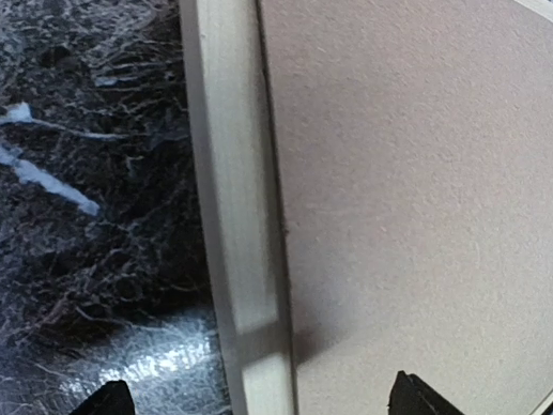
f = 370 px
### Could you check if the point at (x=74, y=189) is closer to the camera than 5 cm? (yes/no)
no

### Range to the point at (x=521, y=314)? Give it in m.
approximately 0.182 m

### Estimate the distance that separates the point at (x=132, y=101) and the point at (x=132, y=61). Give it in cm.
approximately 1.3 cm

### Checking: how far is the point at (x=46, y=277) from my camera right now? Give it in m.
approximately 0.102 m

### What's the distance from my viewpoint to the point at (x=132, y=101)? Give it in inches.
approximately 4.3 in

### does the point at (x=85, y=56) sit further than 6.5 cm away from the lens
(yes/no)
yes

